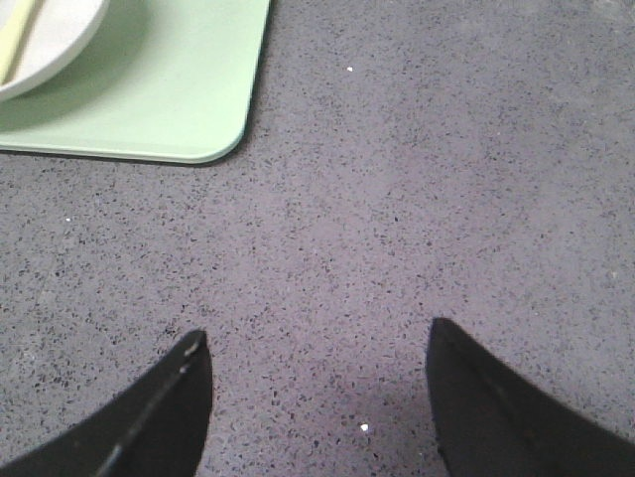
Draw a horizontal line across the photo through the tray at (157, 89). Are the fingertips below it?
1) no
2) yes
2) yes
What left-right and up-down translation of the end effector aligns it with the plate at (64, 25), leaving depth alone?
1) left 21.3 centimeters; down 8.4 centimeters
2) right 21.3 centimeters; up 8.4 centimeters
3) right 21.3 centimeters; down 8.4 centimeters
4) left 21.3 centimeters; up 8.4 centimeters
4) left 21.3 centimeters; up 8.4 centimeters
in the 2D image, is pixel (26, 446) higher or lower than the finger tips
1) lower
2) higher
1) lower
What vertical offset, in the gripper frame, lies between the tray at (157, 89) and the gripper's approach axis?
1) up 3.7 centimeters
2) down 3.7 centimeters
1) up 3.7 centimeters
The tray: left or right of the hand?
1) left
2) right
1) left
